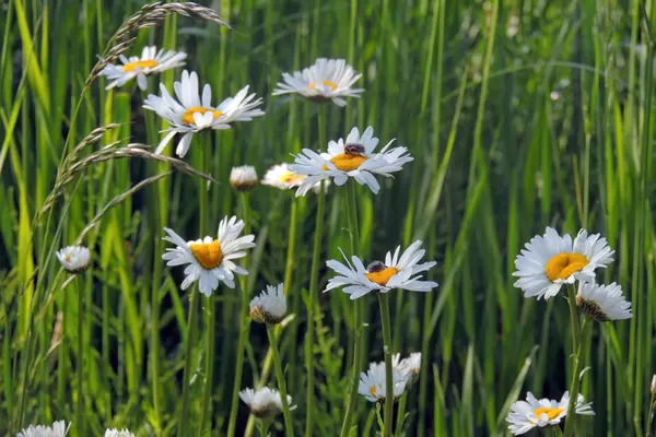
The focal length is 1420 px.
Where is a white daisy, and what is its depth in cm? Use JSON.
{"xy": [350, 162], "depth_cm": 57.5}
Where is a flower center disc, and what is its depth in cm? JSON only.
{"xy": [564, 266], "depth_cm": 55.7}
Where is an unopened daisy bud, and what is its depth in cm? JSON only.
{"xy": [264, 402], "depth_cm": 62.4}
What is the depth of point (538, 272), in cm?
55.8
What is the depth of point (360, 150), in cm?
58.1
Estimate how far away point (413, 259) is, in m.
0.55
